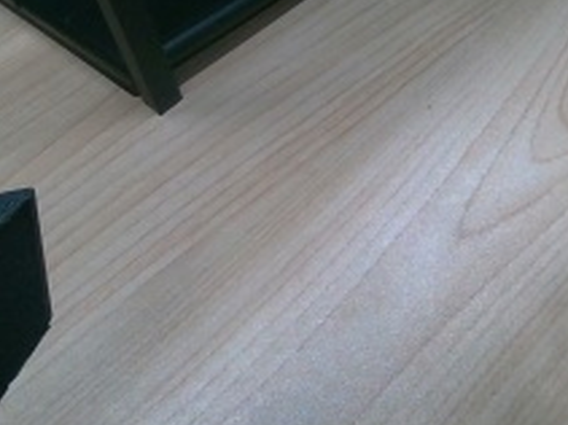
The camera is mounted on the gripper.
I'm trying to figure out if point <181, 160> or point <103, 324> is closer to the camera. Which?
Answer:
point <103, 324>
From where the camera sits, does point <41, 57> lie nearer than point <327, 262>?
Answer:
no
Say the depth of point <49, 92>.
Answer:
18.0 centimetres
